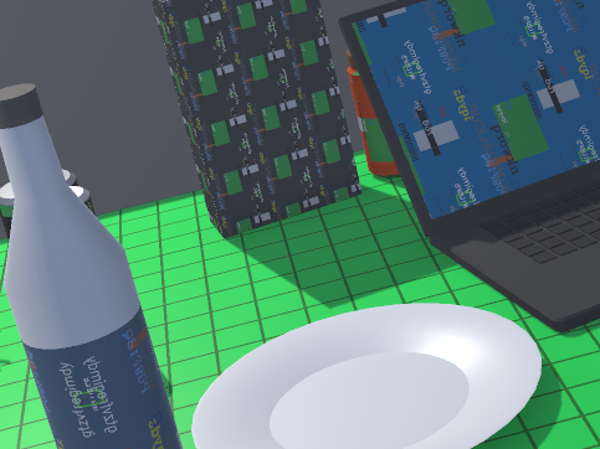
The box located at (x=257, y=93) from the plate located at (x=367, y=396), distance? 411 millimeters
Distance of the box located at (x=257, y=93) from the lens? 1355 millimeters
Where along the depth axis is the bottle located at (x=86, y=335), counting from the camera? 874 millimeters
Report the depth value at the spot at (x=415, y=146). 1280 millimeters
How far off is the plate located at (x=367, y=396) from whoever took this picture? 1039 millimeters
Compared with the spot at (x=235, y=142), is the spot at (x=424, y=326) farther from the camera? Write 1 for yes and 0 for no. 0
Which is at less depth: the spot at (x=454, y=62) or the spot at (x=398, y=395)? The spot at (x=398, y=395)
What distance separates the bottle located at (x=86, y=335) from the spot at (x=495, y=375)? 302 millimeters
